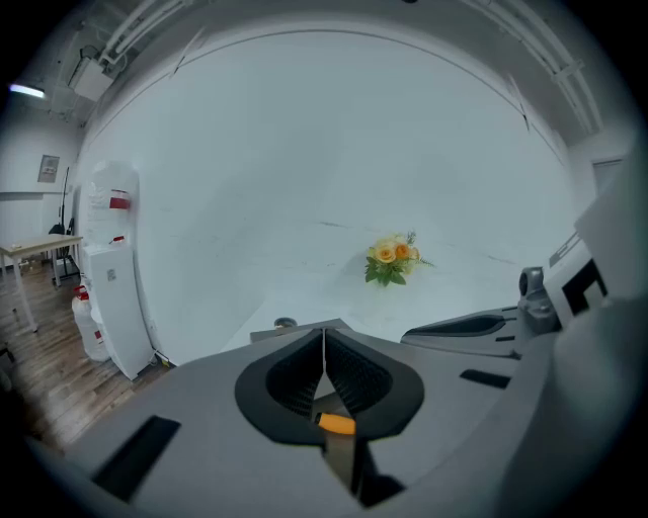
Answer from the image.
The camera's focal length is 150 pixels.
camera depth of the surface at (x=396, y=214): 459 mm
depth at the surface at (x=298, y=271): 502 mm
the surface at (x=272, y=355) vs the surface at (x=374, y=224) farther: The surface at (x=374, y=224)
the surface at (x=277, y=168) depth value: 452 mm
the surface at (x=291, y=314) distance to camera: 477 mm
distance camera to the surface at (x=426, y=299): 499 mm
